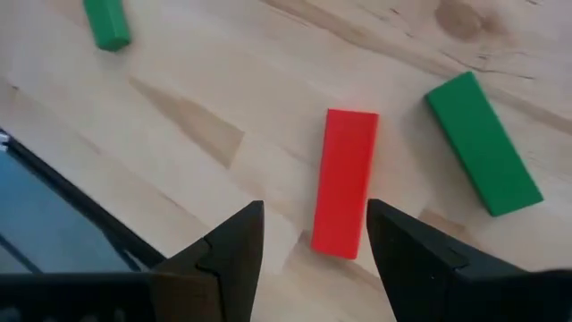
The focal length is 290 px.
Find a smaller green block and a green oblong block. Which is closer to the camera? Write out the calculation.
Smaller green block: at (106, 21), depth ≈ 22.5 cm
Green oblong block: at (483, 142), depth ≈ 15.0 cm
Comparison: 15.0 < 22.5
Answer: green oblong block
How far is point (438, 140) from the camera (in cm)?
16.8
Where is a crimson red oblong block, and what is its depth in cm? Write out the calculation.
Position in the image: (344, 182)
Edge pixels: (332, 255), (353, 110)
Apparent size = √((353 - 332)² + (255 - 110)²) = 147 px
Real size ≈ 9.2 cm
Depth = focal length · real size / apparent size = 290 · 9.2 / 147 = 18.1 cm
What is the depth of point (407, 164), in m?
0.175
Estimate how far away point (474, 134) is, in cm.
15.2
